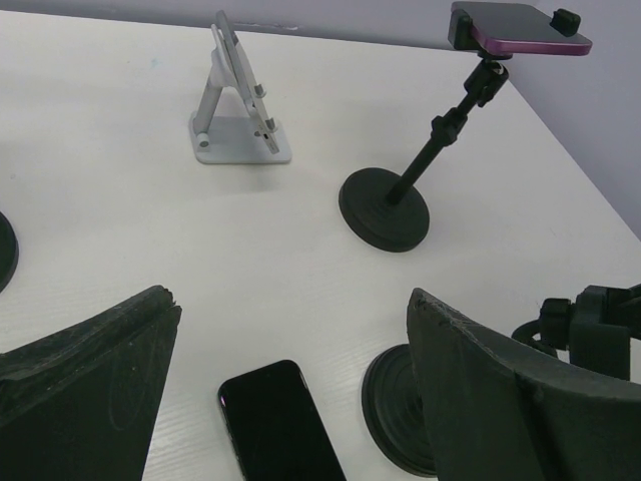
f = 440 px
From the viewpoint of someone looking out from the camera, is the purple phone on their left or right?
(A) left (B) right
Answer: (B) right
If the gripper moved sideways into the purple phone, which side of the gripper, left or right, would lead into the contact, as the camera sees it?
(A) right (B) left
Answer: (A) right
